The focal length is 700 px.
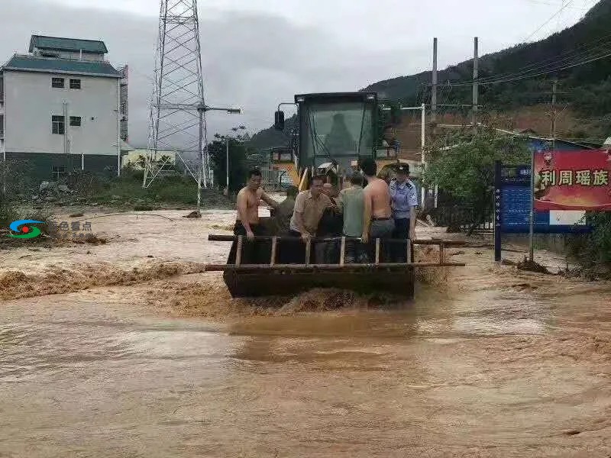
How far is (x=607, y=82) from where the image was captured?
5344 cm

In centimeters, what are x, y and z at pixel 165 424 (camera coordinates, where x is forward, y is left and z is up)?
(490, 98, -136)

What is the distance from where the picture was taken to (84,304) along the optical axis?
33.9 feet

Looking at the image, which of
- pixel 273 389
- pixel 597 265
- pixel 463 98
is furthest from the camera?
pixel 463 98

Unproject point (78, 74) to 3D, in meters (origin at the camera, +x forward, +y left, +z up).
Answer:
(48.84, 15.77, 10.74)

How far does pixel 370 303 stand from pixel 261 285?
4.82 feet

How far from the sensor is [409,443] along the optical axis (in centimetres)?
441

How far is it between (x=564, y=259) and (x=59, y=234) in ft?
42.5

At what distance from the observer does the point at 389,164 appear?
12070 millimetres

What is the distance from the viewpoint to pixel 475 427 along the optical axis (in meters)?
4.63

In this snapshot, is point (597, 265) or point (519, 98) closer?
point (597, 265)

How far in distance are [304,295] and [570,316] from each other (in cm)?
335

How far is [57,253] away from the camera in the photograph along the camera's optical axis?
1625 centimetres

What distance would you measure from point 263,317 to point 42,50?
2016 inches

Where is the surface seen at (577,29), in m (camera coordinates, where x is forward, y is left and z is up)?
(67.25, -25.95, 19.09)

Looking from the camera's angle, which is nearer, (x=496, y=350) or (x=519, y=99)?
(x=496, y=350)

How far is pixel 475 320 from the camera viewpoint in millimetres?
8578

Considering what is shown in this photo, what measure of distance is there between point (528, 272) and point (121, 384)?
8.36 metres

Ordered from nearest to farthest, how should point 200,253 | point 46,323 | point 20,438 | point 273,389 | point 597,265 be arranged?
1. point 20,438
2. point 273,389
3. point 46,323
4. point 597,265
5. point 200,253

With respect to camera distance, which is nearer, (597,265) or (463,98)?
(597,265)

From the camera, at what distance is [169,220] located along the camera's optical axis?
98.9ft

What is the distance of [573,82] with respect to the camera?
193 ft

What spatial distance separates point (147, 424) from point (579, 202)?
9.12m
